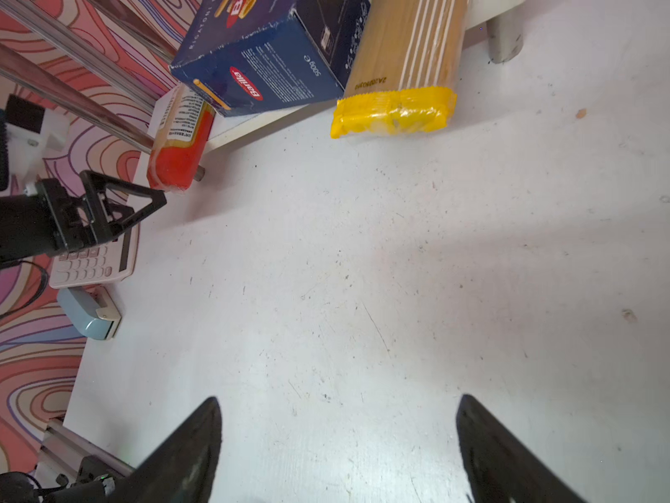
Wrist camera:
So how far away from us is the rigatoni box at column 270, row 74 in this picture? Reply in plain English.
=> The distance from the camera to the rigatoni box at column 270, row 74 is 25.2 centimetres.
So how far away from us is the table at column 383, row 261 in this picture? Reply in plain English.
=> The distance from the camera to the table at column 383, row 261 is 26.0 centimetres.
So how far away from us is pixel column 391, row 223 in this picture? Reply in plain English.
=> The distance from the camera to pixel column 391, row 223 is 26.6 centimetres.
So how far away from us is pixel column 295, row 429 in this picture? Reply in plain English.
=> The distance from the camera to pixel column 295, row 429 is 26.1 centimetres.
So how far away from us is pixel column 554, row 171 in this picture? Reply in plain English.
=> The distance from the camera to pixel column 554, row 171 is 20.6 centimetres.
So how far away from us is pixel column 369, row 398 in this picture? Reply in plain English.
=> The distance from the camera to pixel column 369, row 398 is 23.3 centimetres.
